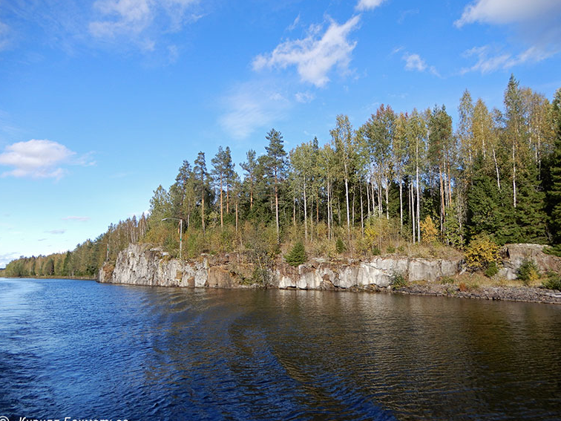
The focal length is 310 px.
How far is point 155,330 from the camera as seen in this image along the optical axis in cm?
2394

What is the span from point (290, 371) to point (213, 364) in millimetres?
4005

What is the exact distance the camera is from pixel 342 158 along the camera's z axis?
58.9 meters

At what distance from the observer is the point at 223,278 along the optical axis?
6026cm

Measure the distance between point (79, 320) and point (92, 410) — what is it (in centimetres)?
2153

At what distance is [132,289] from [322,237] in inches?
1527

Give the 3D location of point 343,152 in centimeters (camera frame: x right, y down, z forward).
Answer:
(1198, -1091, 5886)

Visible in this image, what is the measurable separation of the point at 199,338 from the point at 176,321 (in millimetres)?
7107

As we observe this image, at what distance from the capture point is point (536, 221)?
4239 centimetres

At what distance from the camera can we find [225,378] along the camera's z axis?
14.0 m

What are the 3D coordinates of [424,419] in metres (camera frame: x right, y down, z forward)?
(4.74, 6.88, 10.14)

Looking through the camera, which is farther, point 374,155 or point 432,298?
point 374,155

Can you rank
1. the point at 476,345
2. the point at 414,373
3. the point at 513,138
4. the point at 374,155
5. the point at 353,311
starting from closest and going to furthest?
the point at 414,373 < the point at 476,345 < the point at 353,311 < the point at 513,138 < the point at 374,155

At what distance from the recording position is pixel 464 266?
44.5m

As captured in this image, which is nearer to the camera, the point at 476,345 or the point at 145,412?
the point at 145,412

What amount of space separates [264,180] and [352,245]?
26.2 m

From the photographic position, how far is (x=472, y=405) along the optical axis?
1102 centimetres

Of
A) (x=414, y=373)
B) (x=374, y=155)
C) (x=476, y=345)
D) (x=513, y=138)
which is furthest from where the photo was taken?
(x=374, y=155)

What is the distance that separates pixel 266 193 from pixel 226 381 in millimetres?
60367

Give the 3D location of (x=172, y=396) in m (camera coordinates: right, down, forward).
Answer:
(-4.22, 7.27, 12.30)

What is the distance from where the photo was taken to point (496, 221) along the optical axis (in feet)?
145

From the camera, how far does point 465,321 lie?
24493 mm
